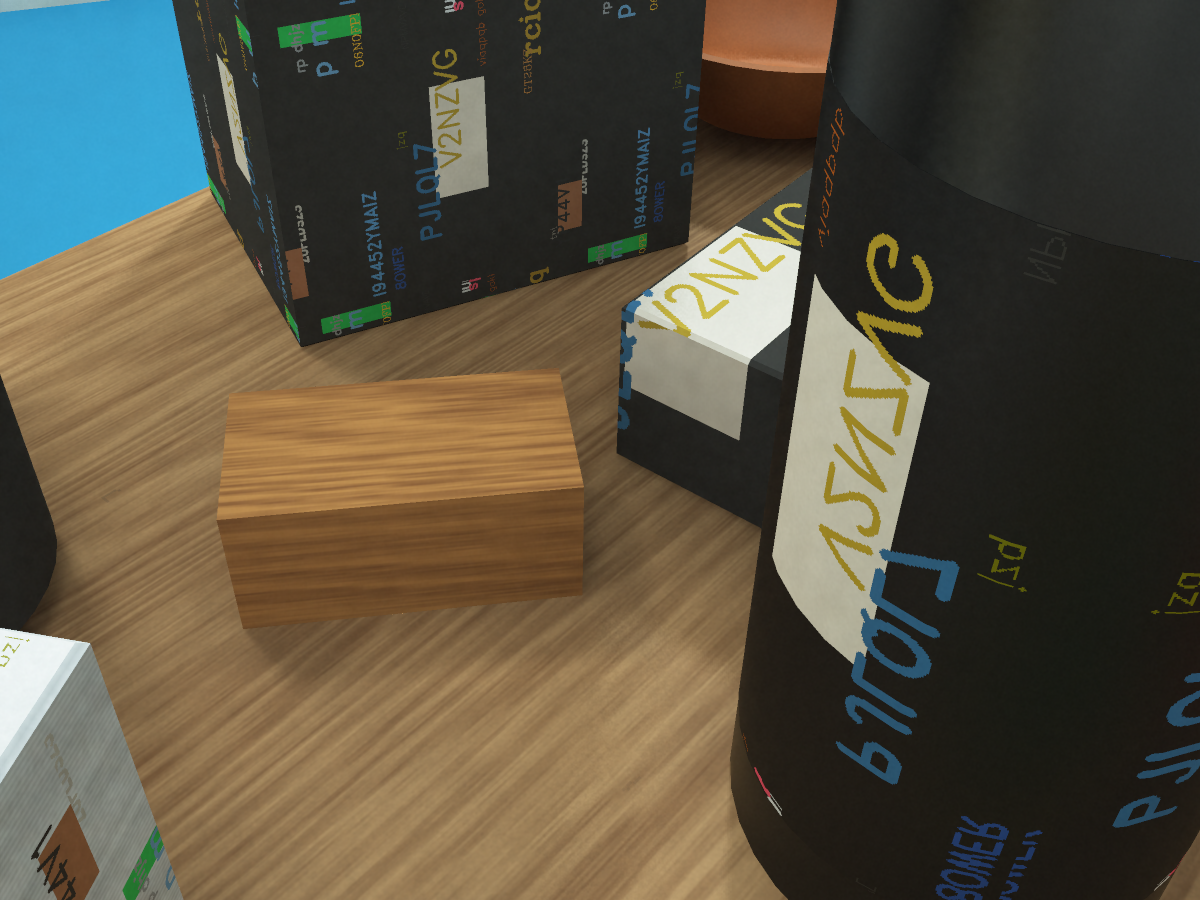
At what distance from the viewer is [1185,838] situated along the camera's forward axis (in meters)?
0.16

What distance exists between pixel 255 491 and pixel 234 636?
1.06 inches

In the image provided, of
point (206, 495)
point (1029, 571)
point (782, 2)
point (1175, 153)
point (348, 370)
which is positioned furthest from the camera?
point (782, 2)

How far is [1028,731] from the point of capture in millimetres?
134

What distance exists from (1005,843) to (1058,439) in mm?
58

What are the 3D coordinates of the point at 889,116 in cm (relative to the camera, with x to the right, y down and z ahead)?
(2.4, -2.8, 10.8)

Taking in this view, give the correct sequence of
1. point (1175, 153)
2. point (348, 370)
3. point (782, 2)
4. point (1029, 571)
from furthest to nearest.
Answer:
point (782, 2), point (348, 370), point (1029, 571), point (1175, 153)

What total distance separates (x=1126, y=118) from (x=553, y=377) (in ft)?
0.46

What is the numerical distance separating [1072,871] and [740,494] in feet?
0.31

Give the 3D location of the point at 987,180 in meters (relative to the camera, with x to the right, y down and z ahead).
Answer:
(0.031, -0.021, 0.102)

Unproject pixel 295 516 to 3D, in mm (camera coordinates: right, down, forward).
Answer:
(-47, 10, 198)

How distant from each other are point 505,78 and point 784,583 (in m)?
0.14

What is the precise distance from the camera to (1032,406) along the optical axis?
11.0cm

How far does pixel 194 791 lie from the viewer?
189 millimetres

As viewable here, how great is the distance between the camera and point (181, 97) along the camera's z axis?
2.17 meters

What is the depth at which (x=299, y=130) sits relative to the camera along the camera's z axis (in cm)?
24.1

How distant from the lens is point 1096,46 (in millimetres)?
91

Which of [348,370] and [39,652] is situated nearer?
[39,652]

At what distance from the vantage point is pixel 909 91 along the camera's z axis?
0.345ft

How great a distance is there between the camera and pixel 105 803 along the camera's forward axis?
0.12m

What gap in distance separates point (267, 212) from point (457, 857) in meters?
0.14

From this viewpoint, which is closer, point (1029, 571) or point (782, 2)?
point (1029, 571)

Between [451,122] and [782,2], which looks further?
[782,2]
